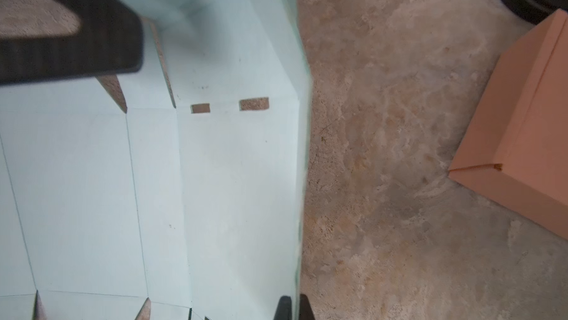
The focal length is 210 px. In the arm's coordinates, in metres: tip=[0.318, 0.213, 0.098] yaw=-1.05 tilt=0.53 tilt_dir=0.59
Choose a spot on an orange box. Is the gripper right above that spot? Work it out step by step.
Orange box: at (527, 159)
Spot straight below the gripper: (290, 257)
Offset right in the image ≈ 0.149 m
Offset up in the image ≈ 0.068 m
Image right, in the arm's axes = (cos(yaw), sin(yaw)) = (cos(-1.05), sin(-1.05)) = (0.498, -0.867)
Image up, in the arm's axes = (-sin(yaw), cos(yaw)) = (0.867, 0.498)
Move = offset right · image right + offset up · image up = 0.149 · (0.498, -0.867) + 0.068 · (0.867, 0.498) = (0.133, -0.095) m
Target = tip + move = (0.318, 0.213) + (0.133, -0.095) = (0.451, 0.118) m
Length of the move = √(0.133² + (-0.095)²) = 0.163 m
Lined up (within 0.02 m)? 0.163 ≥ 0.02, so no
